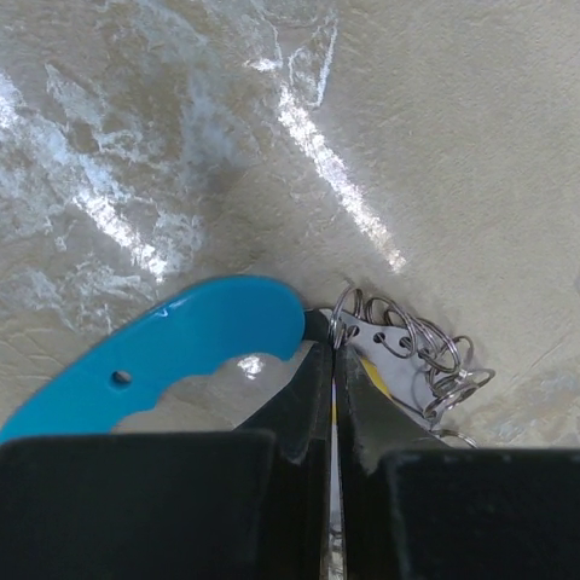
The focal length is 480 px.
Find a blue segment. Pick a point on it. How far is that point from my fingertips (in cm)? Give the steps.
Where the fingertips would meet: pixel (333, 354), depth ~ 14.9 cm
Blue segment: pixel (225, 319), depth ~ 14.6 cm
Forward = object depth - fingertip depth = 14.6 - 14.9 = -0.3 cm
Right of the fingertips ~ -3.3 cm
Down from the fingertips ~ -1.1 cm
Distance = sqrt(forward**2 + right**2 + down**2) = sqrt((-0.3)**2 + (-3.3)**2 + (-1.1)**2) = 3.5 cm
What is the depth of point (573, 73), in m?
0.148
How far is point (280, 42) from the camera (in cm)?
12.7
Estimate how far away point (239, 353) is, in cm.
15.2
